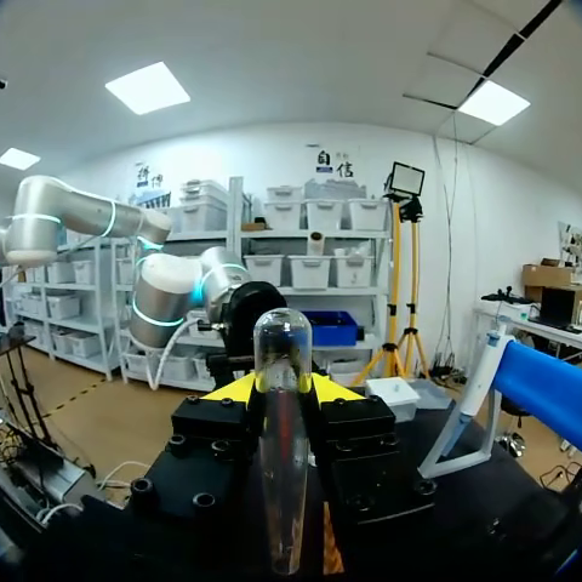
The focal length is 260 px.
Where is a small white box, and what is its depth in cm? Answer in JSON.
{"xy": [308, 269], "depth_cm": 174.9}
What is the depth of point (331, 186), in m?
2.279
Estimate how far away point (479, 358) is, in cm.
27.6
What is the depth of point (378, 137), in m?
2.222
